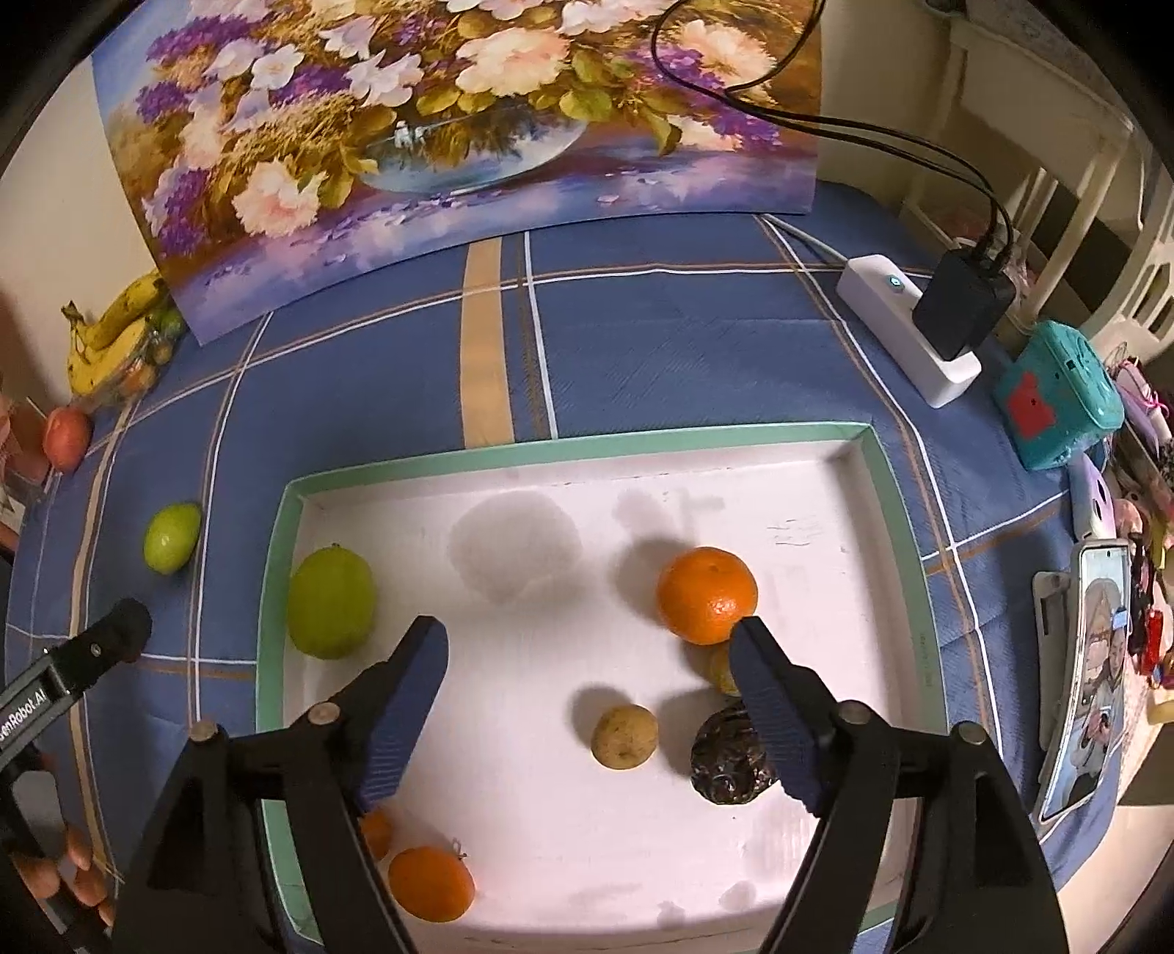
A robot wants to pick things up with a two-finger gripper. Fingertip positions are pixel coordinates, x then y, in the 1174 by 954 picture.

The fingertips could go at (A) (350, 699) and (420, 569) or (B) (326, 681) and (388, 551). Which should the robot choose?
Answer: B

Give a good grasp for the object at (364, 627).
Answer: [[340, 697], [350, 528]]

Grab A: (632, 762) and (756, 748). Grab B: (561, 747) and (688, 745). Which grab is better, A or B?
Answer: B

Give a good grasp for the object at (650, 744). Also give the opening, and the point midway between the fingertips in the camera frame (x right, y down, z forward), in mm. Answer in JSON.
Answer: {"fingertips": [[565, 750], [683, 721]], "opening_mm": 48, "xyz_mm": [15, 91, 158]}

